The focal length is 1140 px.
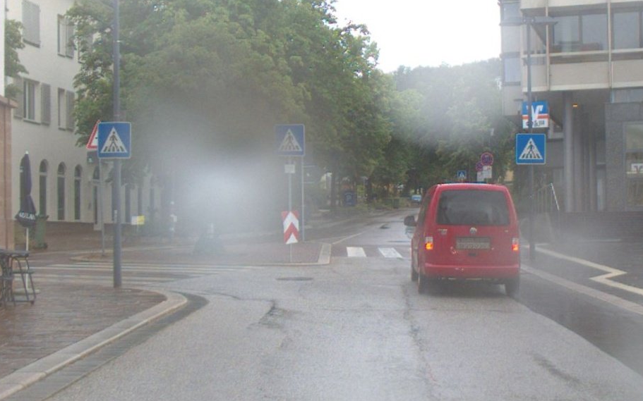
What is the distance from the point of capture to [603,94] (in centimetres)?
4933

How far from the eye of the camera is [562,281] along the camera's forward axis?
72.7 feet

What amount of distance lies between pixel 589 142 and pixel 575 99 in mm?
6338

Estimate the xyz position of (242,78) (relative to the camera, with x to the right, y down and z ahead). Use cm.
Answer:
(-206, -304, 2988)

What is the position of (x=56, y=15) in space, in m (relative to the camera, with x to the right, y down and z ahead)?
(-11.34, -7.57, 49.21)

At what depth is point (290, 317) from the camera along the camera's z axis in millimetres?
15076

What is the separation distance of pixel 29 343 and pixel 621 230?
26.1m

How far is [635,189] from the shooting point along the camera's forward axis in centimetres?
4153

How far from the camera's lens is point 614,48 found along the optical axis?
4615 centimetres

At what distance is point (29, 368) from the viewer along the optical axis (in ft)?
34.2

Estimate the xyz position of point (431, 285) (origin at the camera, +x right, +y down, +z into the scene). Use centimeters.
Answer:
(181, 134, 1862)

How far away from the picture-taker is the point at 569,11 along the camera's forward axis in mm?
47788

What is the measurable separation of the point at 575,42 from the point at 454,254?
117 ft

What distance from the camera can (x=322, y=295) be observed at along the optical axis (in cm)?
1882

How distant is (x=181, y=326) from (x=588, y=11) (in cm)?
3654

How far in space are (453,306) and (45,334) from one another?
6.50 metres

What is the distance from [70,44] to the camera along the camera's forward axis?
43223 millimetres
